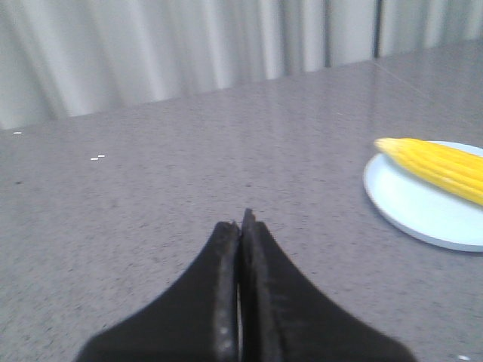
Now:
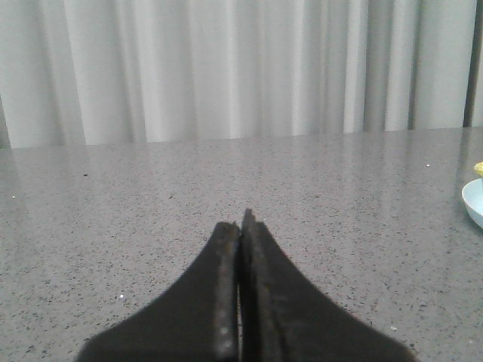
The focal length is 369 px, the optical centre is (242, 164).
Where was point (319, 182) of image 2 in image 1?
[248, 164]
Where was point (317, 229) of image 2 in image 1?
hidden
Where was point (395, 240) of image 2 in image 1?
[313, 234]
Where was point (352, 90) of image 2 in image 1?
[270, 36]
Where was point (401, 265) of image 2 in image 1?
[318, 264]
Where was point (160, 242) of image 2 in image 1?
[114, 274]
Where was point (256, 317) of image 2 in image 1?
on the gripper
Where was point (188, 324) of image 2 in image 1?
on the gripper
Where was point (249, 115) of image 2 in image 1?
[170, 75]
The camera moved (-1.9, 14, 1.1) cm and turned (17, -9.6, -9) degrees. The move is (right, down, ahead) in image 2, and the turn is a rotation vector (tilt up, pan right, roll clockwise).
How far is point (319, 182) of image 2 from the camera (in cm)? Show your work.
In image 1: (248, 164)
Lens distortion: small
Corrected for the turn = (248, 164) rotated by (-17, 9.6, 9) degrees = (303, 284)
Parallax in y = 284 − 182 = 102 px
Pixels from centre = 284 − 164 = 120 px
Depth = (focal length × move down − pixels from centre × move ahead) ÷ parallax = (369 × 14 − 120 × 1.1) ÷ 102 = (5166 − 132) ÷ 102 = 5034 ÷ 102 = 49.4 cm
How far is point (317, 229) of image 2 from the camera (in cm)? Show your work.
In image 1: hidden, so can't triangulate
Depth by eye ≈ 36.9 cm
